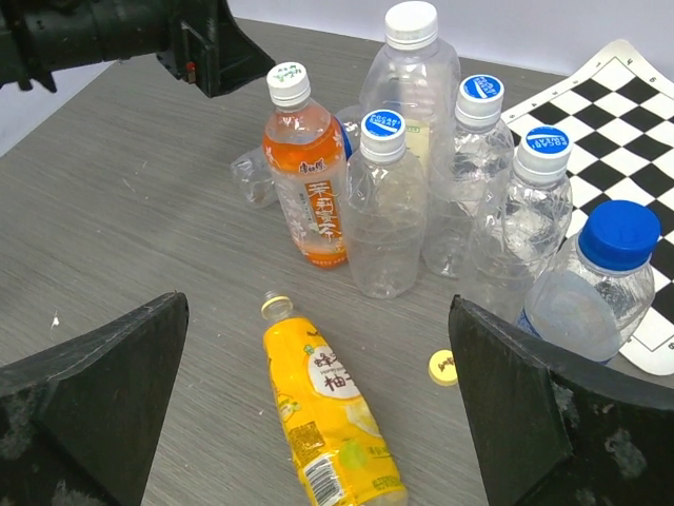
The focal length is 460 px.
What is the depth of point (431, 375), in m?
0.411
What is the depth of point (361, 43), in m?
0.726
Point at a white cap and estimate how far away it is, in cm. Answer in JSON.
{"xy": [289, 85], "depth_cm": 32.2}
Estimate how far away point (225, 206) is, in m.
0.569
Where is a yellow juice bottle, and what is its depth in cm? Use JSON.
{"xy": [329, 411], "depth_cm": 35.4}
